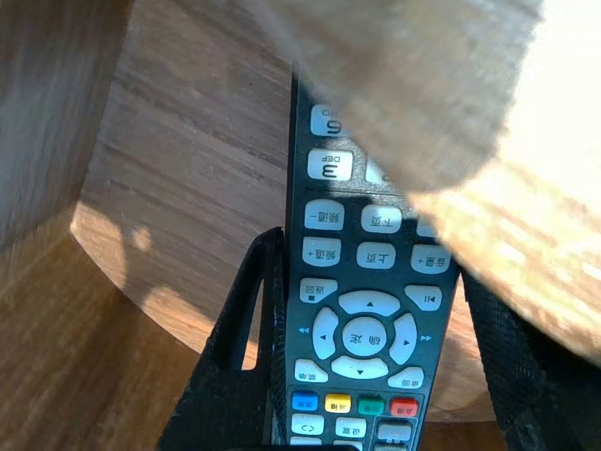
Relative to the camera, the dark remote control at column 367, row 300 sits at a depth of 107mm.
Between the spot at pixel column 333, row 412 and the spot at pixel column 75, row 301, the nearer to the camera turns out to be the spot at pixel column 333, row 412.
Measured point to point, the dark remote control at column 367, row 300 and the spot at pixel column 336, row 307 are 9mm apart.
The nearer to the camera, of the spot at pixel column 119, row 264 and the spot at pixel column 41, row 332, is the spot at pixel column 41, row 332.
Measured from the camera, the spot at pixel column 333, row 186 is 98mm away.
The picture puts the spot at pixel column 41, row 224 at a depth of 148mm.
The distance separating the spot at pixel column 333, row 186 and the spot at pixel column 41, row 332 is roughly 136mm.
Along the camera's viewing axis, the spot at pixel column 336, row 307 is 107mm out.
